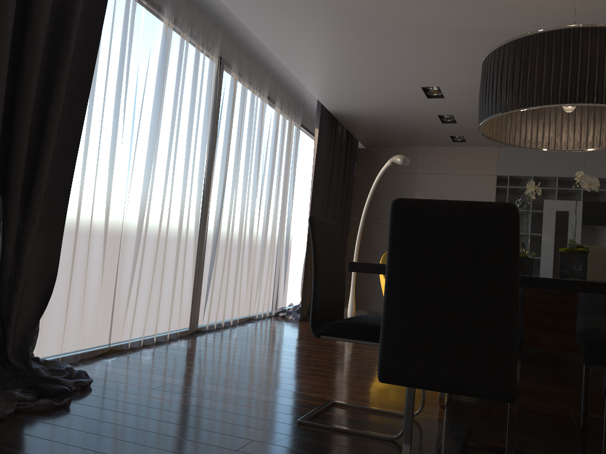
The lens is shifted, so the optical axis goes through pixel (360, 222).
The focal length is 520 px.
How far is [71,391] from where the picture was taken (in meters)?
2.49

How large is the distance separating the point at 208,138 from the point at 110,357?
76.9 inches

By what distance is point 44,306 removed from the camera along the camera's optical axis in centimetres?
265

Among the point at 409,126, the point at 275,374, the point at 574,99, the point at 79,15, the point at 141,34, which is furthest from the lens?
the point at 409,126

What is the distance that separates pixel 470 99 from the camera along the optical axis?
17.6 ft

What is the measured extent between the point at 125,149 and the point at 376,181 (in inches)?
103

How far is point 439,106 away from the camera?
18.7 ft

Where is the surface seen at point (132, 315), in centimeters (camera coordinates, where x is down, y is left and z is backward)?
(66, 159, -364)

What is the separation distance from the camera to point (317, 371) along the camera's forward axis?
3480mm

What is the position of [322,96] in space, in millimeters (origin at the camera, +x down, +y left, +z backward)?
(-1367, 413, -5678)

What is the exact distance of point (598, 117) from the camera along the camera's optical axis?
211 cm

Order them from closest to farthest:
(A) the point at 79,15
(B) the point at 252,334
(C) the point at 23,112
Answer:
(C) the point at 23,112, (A) the point at 79,15, (B) the point at 252,334

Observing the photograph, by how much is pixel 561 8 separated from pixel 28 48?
3087 mm

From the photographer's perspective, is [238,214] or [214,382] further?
[238,214]

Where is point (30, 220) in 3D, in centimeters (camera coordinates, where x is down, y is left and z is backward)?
(-1, 162, -256)

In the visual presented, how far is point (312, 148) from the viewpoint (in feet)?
24.7

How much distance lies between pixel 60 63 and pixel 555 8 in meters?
2.96

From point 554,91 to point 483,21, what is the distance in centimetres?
191

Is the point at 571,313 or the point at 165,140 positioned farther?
the point at 165,140

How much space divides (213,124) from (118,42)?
1.30 m

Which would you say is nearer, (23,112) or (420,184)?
(23,112)

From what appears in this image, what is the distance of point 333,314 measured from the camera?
2.60 meters

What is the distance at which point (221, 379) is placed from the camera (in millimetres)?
3075
